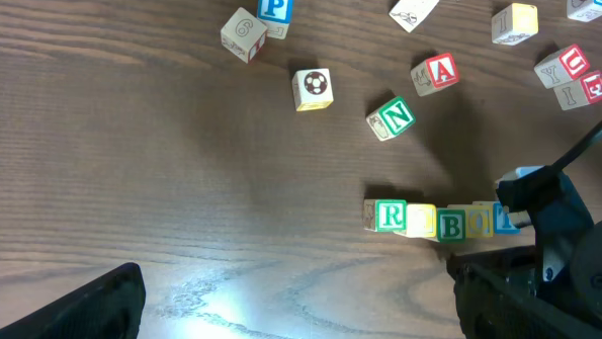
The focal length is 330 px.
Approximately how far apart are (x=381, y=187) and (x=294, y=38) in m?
0.172

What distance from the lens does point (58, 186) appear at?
28.0cm

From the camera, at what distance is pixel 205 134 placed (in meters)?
0.305

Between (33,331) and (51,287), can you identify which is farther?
(51,287)

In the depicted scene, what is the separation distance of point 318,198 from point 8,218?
0.881 ft

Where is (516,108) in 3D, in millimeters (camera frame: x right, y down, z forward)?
(240, -68, 366)

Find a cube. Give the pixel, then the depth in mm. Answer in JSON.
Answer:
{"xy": [436, 71], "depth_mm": 316}

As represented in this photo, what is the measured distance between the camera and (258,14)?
291mm

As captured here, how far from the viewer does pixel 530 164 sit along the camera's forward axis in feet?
1.196

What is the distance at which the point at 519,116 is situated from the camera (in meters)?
0.366

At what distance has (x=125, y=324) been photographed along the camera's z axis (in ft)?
0.293

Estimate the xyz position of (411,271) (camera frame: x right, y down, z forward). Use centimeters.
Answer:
(11.1, 10.3, 33.2)

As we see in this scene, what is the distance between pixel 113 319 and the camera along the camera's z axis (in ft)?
0.277

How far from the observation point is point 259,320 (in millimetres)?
303

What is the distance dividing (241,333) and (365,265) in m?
0.133

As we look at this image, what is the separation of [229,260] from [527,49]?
1.311ft

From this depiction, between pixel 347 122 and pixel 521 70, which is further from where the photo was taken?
pixel 521 70

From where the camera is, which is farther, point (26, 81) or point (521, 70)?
point (521, 70)
